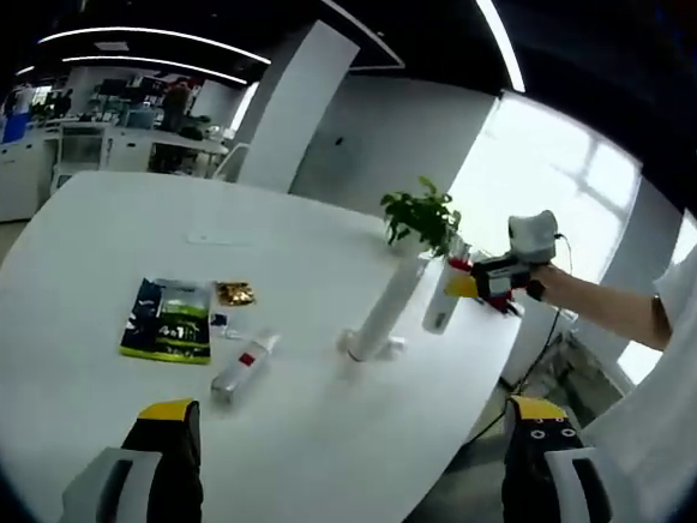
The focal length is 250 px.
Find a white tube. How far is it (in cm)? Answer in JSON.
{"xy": [370, 338], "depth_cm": 31.6}
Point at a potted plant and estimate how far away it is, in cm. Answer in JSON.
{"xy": [426, 216], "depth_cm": 98.1}
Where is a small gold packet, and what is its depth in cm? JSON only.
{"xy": [232, 293], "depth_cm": 37.6}
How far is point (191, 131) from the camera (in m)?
2.030
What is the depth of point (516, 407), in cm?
8.9
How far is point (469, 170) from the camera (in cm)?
222.4
